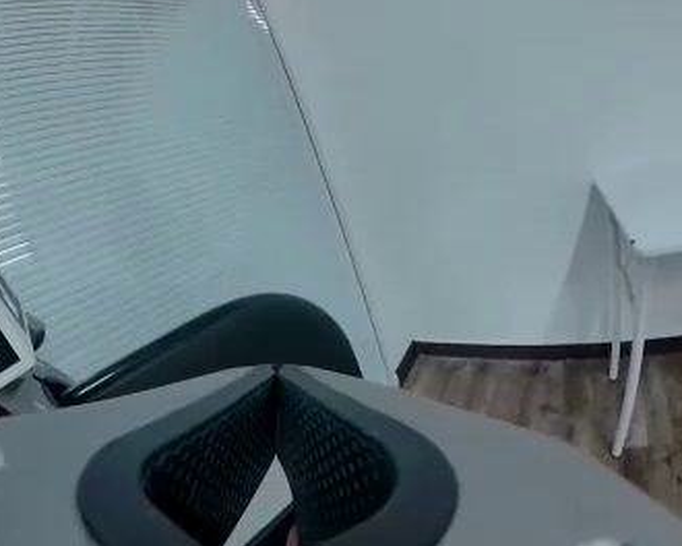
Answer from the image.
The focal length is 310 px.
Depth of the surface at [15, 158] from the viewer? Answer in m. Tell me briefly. Estimated at 0.35 m.
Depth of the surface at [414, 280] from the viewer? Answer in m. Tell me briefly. Estimated at 1.38 m.
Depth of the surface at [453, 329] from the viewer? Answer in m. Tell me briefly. Estimated at 1.40 m.
